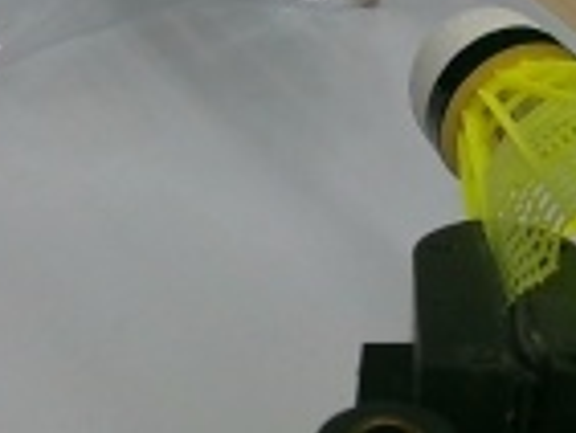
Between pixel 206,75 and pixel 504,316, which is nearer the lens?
pixel 504,316
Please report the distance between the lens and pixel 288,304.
approx. 31.0 cm
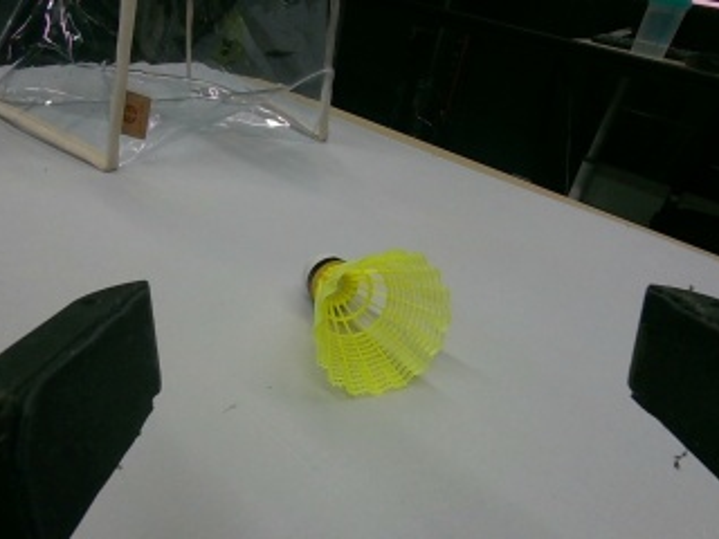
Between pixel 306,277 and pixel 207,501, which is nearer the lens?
pixel 207,501
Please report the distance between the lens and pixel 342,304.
approx. 24.9 cm
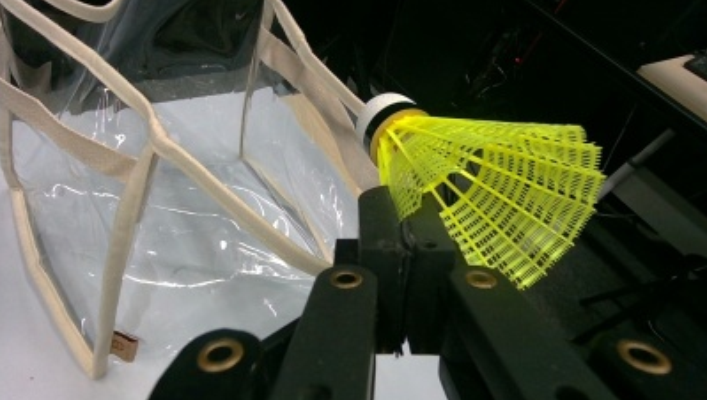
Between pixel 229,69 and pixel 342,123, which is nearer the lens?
pixel 342,123
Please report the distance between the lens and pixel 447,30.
approx. 152.0 cm
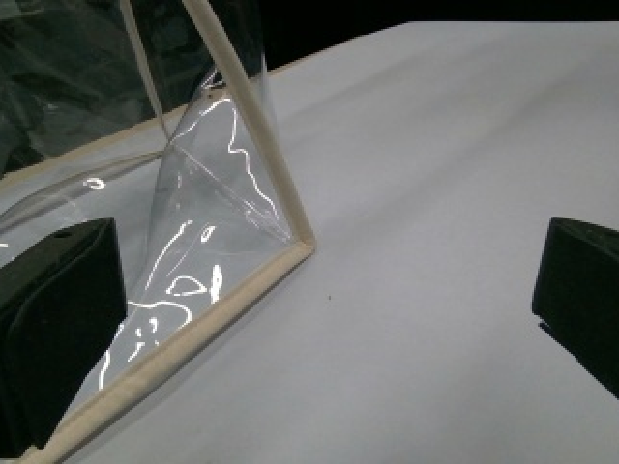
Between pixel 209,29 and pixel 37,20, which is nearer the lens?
pixel 209,29
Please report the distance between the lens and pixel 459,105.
approx. 37.1 cm
